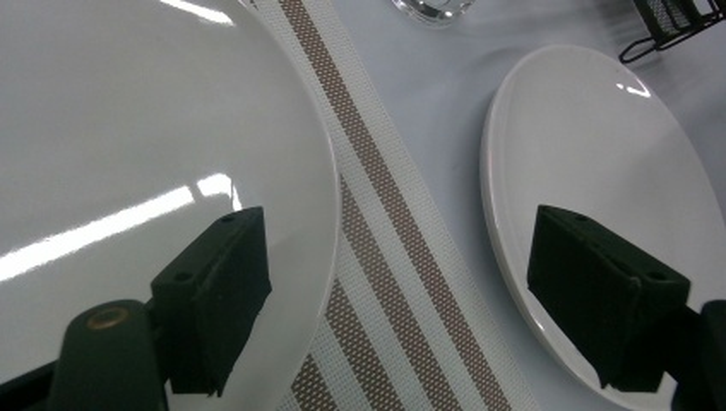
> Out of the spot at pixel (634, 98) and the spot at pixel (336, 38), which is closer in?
spot at pixel (336, 38)
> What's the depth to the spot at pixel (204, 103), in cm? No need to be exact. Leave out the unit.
14
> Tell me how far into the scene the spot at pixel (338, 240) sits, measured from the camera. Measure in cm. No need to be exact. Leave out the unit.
13
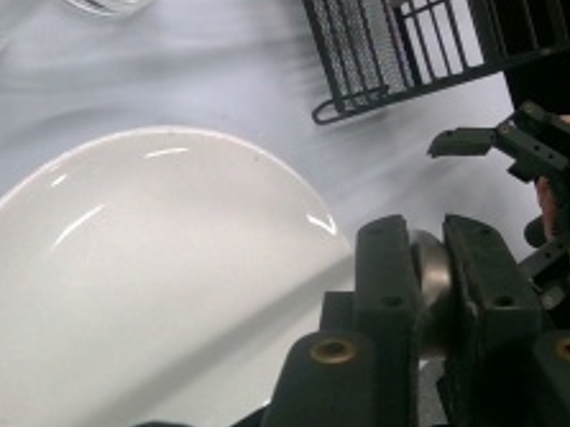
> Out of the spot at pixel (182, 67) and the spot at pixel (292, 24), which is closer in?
spot at pixel (182, 67)
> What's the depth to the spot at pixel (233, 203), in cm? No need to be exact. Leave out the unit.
28
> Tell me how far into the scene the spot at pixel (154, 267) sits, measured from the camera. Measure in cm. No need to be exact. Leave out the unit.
26
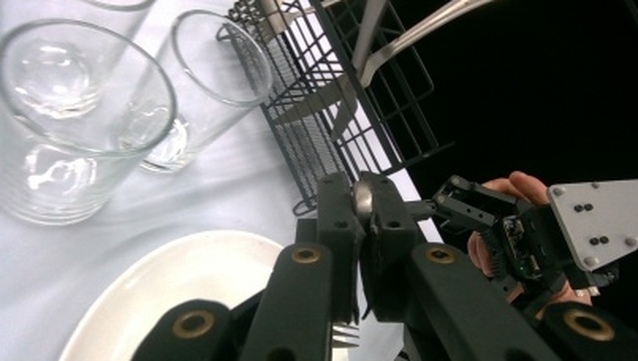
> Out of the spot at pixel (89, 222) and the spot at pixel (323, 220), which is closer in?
spot at pixel (323, 220)
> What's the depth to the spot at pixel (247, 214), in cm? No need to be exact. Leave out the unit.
30
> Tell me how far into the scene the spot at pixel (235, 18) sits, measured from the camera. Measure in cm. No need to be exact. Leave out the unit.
32
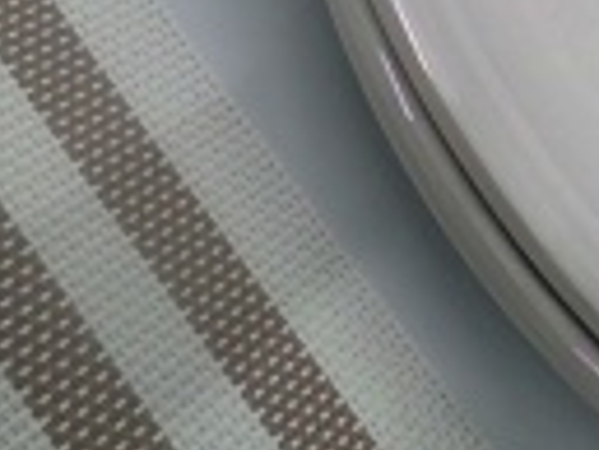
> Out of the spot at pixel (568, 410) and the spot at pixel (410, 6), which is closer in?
spot at pixel (410, 6)
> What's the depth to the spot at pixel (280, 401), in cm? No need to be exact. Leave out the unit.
13
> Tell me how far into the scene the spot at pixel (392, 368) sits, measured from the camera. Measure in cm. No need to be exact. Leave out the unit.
14
